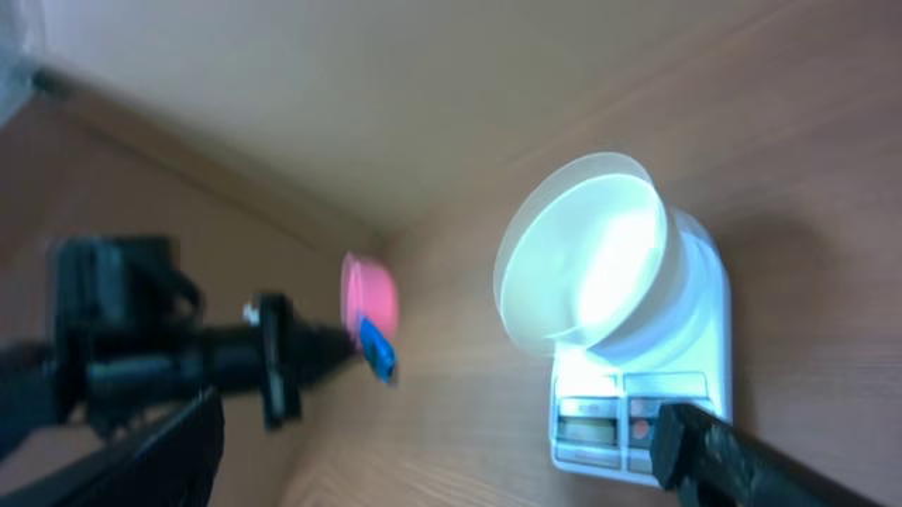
| fingertips → the scale at pixel (x=612, y=286) (cm) | 35.3 |
